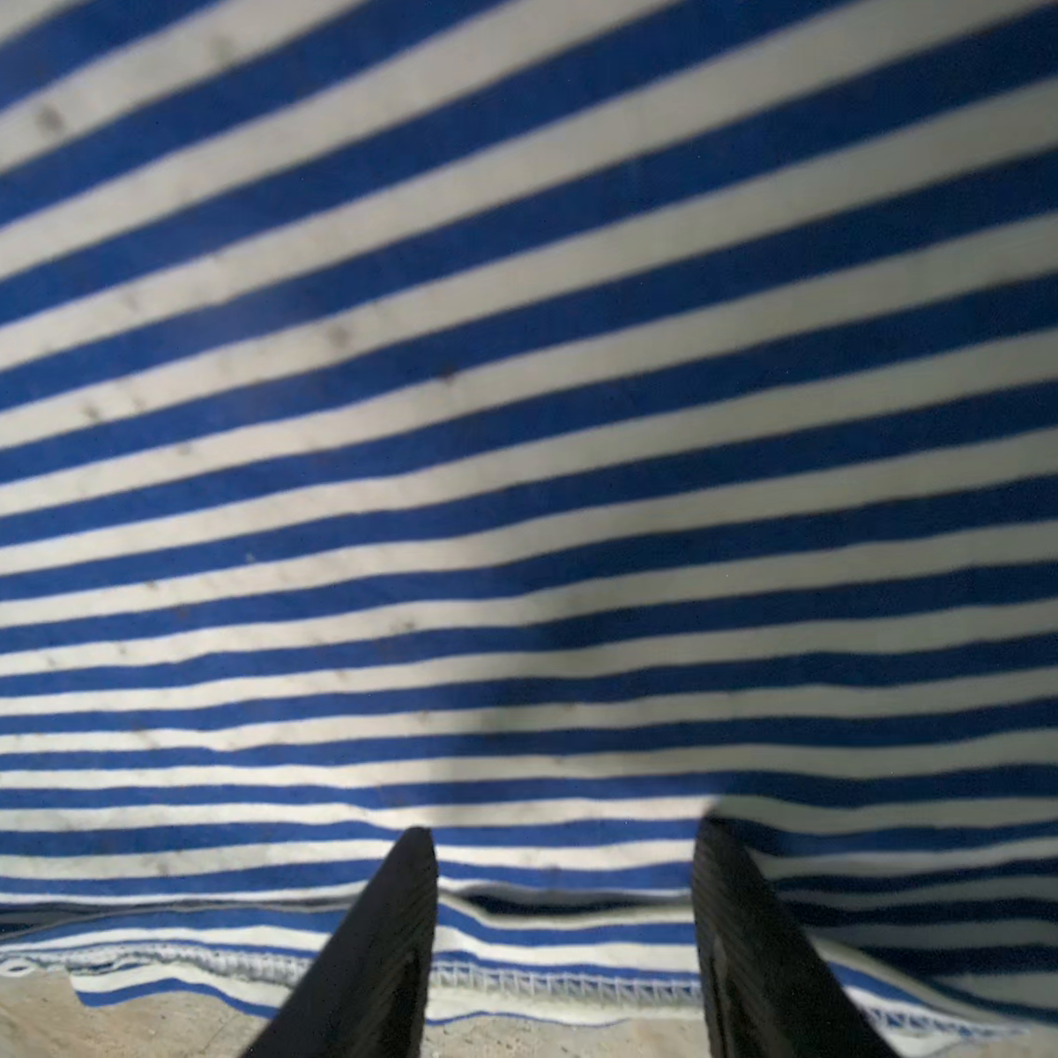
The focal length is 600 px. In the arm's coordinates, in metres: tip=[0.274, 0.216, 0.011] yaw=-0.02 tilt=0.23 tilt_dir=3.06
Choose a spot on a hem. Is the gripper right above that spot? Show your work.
Hem: pixel (517, 984)
Spot straight below the gripper: (561, 830)
Offset right in the picture ~ -0.008 m
Offset up in the picture ~ -0.042 m
Picture right, in the arm's axes = (cos(yaw), sin(yaw)) = (cos(-0.02), sin(-0.02)) = (1.000, -0.020)
Picture up, in the arm's axes = (-sin(yaw), cos(yaw)) = (0.020, 1.000)
Move = offset right * picture right + offset up * picture up = -0.008 * (1.000, -0.020) + (-0.042) * (0.020, 1.000) = (-0.009, -0.042) m
New position = tip + move = (0.274, 0.216) + (-0.009, -0.042) = (0.265, 0.174) m
Length of the move = sqrt((-0.009)**2 + (-0.042)**2) = 0.043 m
Lined up (within 0.02 m)? 0.043 >= 0.02, so no
